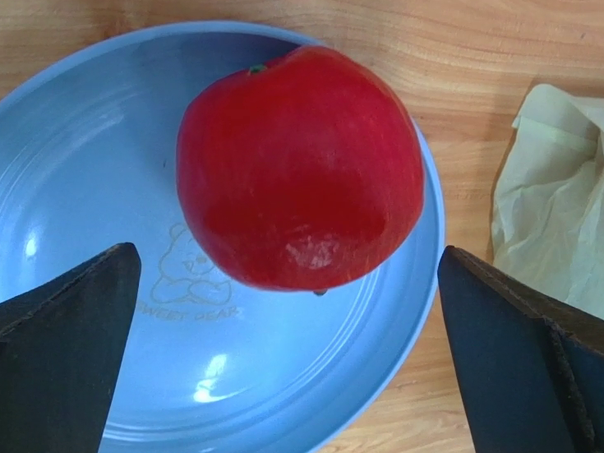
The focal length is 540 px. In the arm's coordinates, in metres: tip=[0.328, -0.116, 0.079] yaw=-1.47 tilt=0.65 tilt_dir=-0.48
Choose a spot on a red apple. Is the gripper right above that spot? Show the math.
Red apple: at (298, 166)
Spot straight below the gripper: (288, 261)
Error right in the image ≈ 0.003 m
Error up in the image ≈ 0.028 m
Image right, in the arm's axes = (cos(yaw), sin(yaw)) = (cos(-1.47), sin(-1.47)) = (0.101, -0.995)
Image up, in the arm's axes = (-sin(yaw), cos(yaw)) = (0.995, 0.101)
Move = error right × image right + error up × image up = 0.003 × (0.101, -0.995) + 0.028 × (0.995, 0.101) = (0.028, 0.000) m
Target = tip + move = (0.328, -0.116) + (0.028, 0.000) = (0.356, -0.116) m
Length of the move = √(0.028² + 0.000²) = 0.028 m
Lined up (within 0.02 m)? 0.028 ≥ 0.02, so no
